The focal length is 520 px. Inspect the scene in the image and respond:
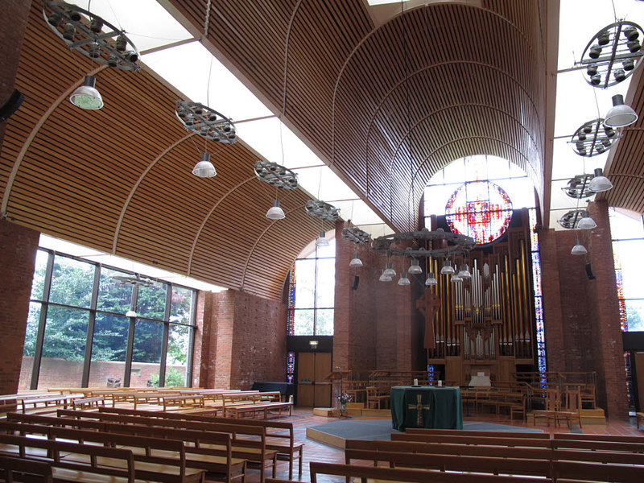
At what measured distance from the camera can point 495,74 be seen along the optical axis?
13219mm

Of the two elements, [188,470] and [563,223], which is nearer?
[188,470]

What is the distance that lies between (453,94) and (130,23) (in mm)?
9587

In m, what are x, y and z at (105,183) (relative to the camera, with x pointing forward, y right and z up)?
(11.20, -4.67, 1.24)

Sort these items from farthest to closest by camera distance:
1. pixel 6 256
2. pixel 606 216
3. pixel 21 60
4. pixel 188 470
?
1. pixel 606 216
2. pixel 6 256
3. pixel 21 60
4. pixel 188 470

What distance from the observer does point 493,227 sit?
18922mm

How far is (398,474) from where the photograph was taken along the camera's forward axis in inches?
135

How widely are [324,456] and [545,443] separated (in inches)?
155

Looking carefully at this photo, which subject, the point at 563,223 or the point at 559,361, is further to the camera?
the point at 559,361

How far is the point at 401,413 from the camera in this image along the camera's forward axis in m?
10.4

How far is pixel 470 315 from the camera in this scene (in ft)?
57.8

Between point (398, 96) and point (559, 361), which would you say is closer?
point (398, 96)

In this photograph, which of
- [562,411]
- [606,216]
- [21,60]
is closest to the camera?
[21,60]

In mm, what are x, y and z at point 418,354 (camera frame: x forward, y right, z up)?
(18500, 3425, -4027)

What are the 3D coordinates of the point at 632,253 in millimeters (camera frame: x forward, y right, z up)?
(16609, 9921, -399)

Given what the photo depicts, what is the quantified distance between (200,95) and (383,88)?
5290 mm

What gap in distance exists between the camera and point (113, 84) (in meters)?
9.38

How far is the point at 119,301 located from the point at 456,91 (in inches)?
430

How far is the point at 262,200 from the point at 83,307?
221 inches

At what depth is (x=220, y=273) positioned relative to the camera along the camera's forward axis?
1579 centimetres

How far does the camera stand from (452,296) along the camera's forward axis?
1811 cm

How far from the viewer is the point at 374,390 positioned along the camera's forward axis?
1538 cm

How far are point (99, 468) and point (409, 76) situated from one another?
11.3 metres
